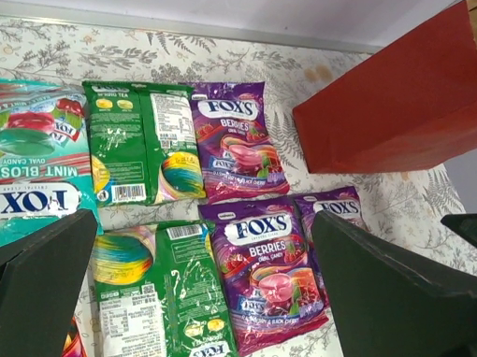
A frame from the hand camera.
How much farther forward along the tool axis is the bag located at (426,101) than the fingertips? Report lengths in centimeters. 23.2
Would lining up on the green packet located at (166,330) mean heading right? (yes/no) No.
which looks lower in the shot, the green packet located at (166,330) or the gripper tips The green packet located at (166,330).
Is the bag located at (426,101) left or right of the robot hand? right
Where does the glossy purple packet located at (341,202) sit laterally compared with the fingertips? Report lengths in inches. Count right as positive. +7.7
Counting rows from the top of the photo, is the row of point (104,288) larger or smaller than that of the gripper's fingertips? Larger.
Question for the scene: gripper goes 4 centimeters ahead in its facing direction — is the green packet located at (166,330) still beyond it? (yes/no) No.
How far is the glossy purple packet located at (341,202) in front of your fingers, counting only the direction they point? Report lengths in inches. 8.9
